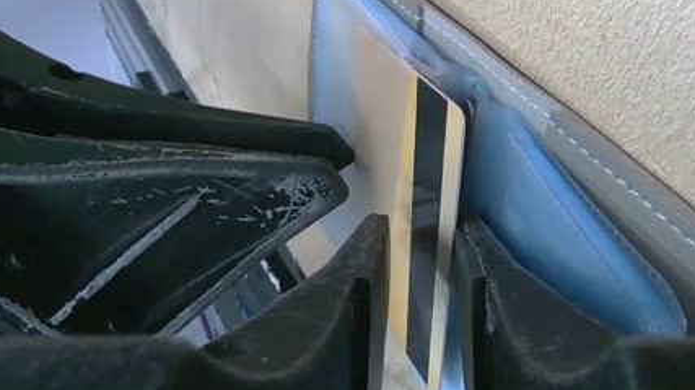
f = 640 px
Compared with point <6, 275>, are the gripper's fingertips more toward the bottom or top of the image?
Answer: Top
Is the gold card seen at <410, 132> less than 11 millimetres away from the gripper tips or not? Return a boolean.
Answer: False
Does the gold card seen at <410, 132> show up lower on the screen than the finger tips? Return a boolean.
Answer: False
